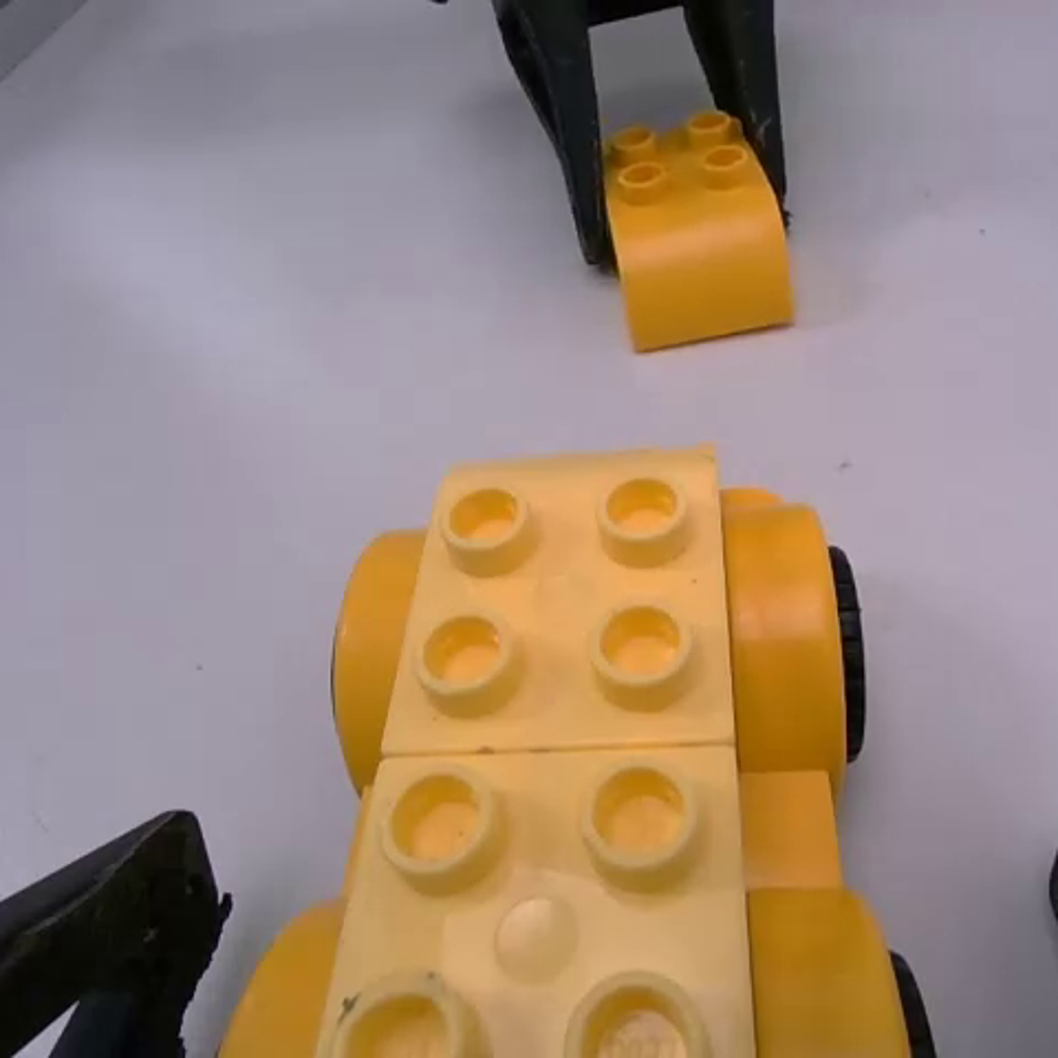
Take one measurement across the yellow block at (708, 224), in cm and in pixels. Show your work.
True size ≈ 3.2 cm
Endpoints: (612, 243), (779, 211)
Size in the image = √((779 − 612)² + (243 − 211)²) = 170 px
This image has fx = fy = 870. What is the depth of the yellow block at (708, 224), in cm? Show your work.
Distance from the camera = focal length × true size ÷ size in the image = 870 × 3.2 ÷ 170 = 16.4 cm
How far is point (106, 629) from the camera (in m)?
0.143
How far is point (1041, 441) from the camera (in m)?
0.142
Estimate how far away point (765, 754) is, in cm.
8.5
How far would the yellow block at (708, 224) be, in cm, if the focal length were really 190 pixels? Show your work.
Distance from the camera = focal length × true size ÷ size in the image = 190 × 3.2 ÷ 170 = 3.6 cm
